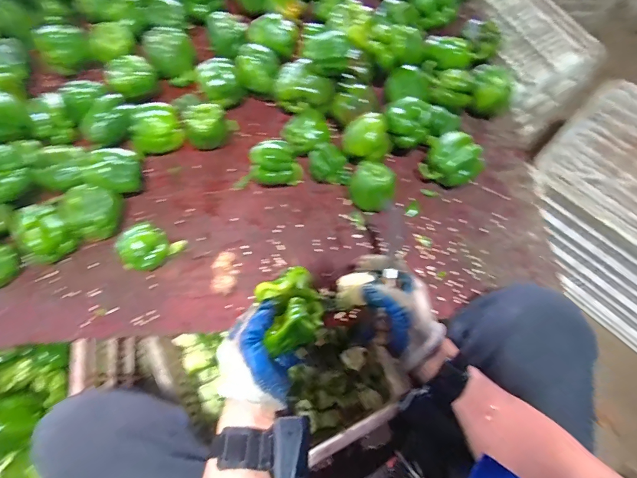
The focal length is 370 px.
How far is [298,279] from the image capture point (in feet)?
1.471

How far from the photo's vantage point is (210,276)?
1.916 ft

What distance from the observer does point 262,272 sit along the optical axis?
596mm

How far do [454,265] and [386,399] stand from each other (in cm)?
26.9

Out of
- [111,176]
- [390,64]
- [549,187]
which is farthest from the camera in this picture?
[549,187]

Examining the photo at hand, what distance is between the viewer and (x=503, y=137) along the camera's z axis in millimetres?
672

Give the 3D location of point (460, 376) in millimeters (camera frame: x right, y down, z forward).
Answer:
(161, 157, 425)

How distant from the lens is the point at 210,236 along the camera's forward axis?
60.8 centimetres

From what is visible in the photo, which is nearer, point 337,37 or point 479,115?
point 337,37

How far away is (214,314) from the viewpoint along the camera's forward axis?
575 millimetres

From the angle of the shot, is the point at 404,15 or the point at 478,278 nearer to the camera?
the point at 478,278

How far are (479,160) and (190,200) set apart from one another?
0.487m

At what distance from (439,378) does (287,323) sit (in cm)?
18.6

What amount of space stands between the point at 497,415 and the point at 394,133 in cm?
42.7

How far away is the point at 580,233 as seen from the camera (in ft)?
2.463

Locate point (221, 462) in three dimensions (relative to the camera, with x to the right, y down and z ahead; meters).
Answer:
(-0.092, 0.211, 0.354)

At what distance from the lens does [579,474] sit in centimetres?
34.7

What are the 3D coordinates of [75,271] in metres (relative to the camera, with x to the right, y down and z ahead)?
(-0.383, 0.051, 0.589)

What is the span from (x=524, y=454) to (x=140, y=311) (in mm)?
524

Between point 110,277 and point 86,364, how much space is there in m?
0.144

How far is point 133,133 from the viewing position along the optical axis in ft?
2.024

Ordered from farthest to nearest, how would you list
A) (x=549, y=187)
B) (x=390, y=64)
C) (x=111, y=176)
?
(x=549, y=187) → (x=390, y=64) → (x=111, y=176)

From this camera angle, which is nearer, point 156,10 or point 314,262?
point 314,262
